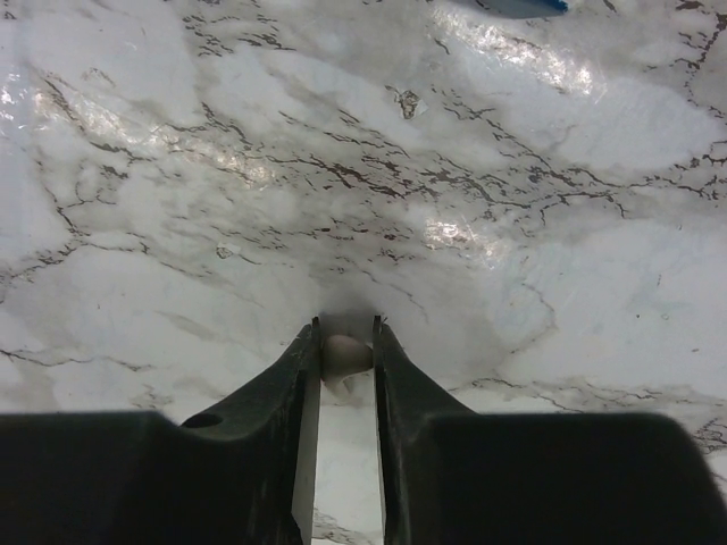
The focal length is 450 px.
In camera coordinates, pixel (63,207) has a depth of 130 mm.
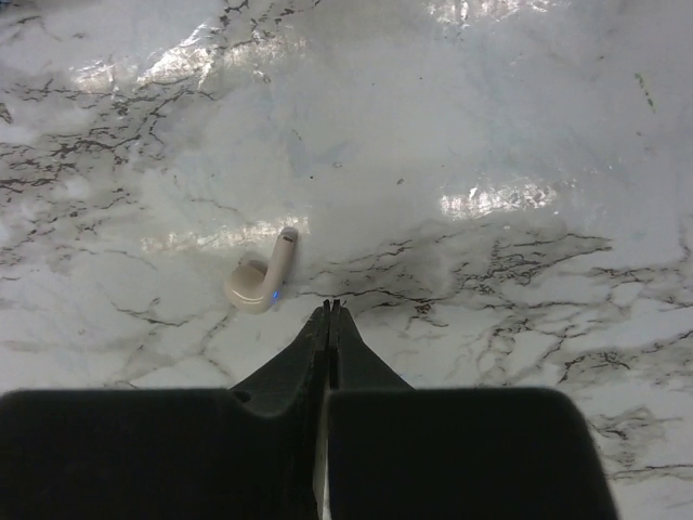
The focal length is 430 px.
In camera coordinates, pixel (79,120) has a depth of 139 mm.
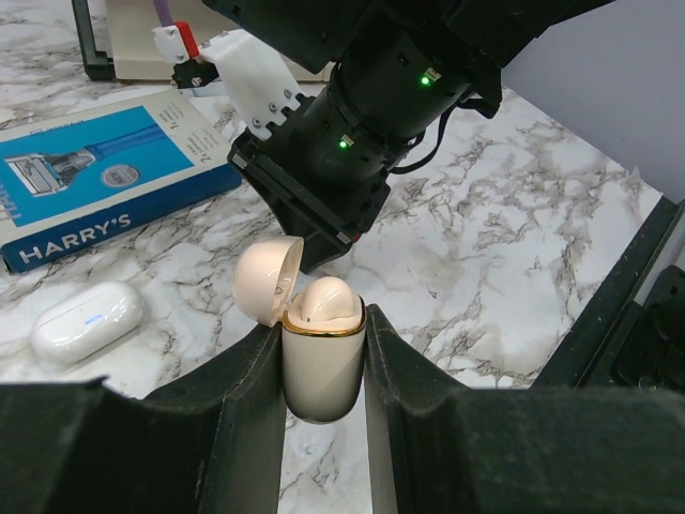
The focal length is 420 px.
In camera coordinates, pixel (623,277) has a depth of 449 mm.
